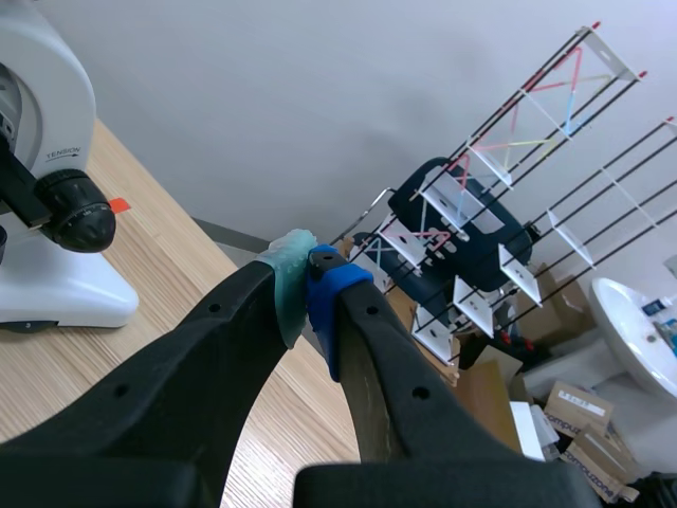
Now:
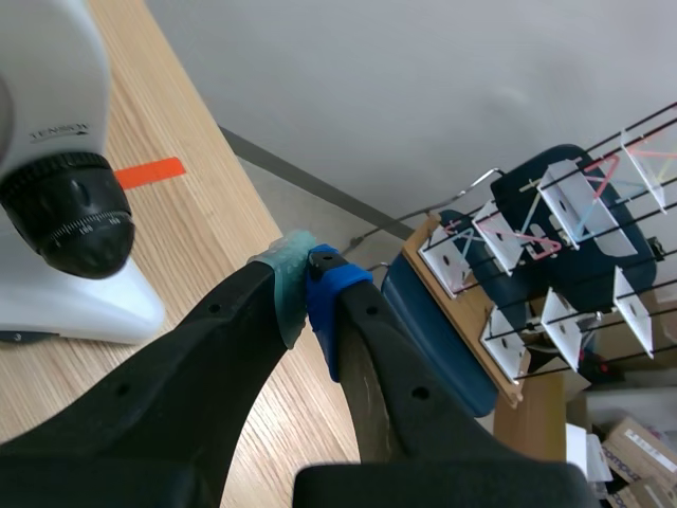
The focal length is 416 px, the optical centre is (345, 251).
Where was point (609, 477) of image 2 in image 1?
[556, 438]
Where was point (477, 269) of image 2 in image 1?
[394, 275]
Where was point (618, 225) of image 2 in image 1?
[484, 206]
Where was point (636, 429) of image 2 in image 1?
[566, 389]
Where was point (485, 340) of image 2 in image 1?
[415, 333]
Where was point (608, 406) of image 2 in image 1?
[542, 379]
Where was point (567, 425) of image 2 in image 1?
[511, 403]
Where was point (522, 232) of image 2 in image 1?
[419, 232]
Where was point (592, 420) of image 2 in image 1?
[532, 394]
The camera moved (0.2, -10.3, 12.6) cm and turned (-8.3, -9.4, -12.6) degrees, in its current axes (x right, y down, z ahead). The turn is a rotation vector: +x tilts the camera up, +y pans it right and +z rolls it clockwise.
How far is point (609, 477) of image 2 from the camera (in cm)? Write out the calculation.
In image 1: (556, 438)
Lens distortion: small
Without the rotation = (556, 438) rotated by (8.3, 9.4, 12.6) degrees = (590, 432)
Parallax in y = 432 − 477 = -45 px
Pixels from centre = 432 − 251 = 181 px
Depth = (focal length × move down − pixels from centre × move ahead) / parallax = (416 × (-10.3) − 181 × 12.6) / (-45) = (-4284.8 − 2280.6) / (-45) = -6565.4 / (-45) = 145.9 cm
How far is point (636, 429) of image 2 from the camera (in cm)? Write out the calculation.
In image 1: (566, 389)
Lens distortion: small
Without the rotation = (566, 389) rotated by (8.3, 9.4, 12.6) degrees = (616, 389)
Parallax in y = 389 − 429 = -40 px
Pixels from centre = 389 − 251 = 138 px
Depth = (focal length × move down − pixels from centre × move ahead) / parallax = (416 × (-10.3) − 138 × 12.6) / (-40) = (-4284.8 − 1738.8) / (-40) = -6023.6 / (-40) = 150.6 cm
